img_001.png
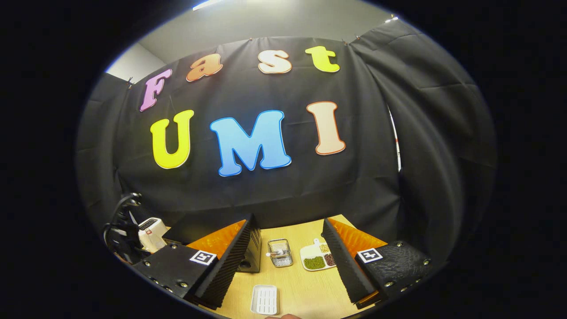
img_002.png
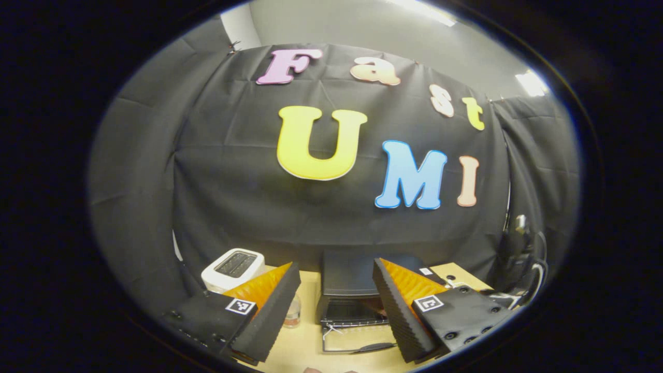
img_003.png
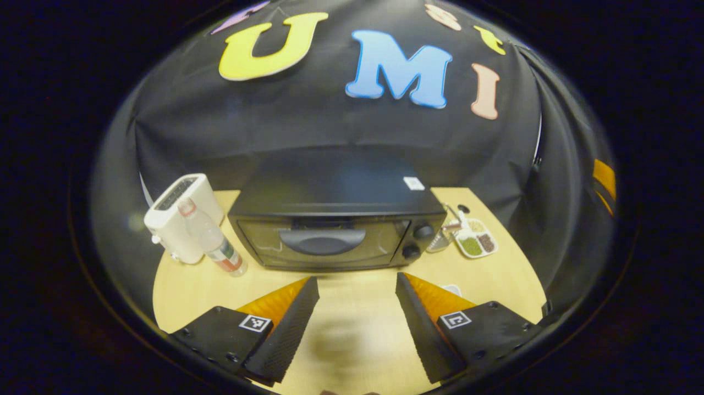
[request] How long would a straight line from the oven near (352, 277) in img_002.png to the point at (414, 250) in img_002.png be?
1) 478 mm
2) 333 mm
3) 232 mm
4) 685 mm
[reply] 1
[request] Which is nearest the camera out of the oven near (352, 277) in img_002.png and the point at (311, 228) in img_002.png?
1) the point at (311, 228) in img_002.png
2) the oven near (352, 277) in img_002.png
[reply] 2
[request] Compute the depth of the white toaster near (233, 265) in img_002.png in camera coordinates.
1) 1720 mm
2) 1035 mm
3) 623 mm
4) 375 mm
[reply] 4
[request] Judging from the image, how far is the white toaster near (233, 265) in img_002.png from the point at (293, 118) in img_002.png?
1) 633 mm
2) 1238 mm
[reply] 1
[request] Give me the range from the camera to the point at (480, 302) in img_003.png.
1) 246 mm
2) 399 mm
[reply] 1
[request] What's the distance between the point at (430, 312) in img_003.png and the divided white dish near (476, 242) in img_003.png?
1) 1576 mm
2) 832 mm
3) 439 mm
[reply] 3
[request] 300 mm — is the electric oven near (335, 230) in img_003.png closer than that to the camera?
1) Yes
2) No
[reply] 1
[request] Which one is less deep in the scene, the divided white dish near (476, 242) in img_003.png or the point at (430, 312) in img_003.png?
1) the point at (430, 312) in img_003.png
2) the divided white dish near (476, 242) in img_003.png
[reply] 1
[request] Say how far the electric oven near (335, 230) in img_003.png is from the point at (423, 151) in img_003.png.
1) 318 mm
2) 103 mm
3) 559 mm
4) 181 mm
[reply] 3
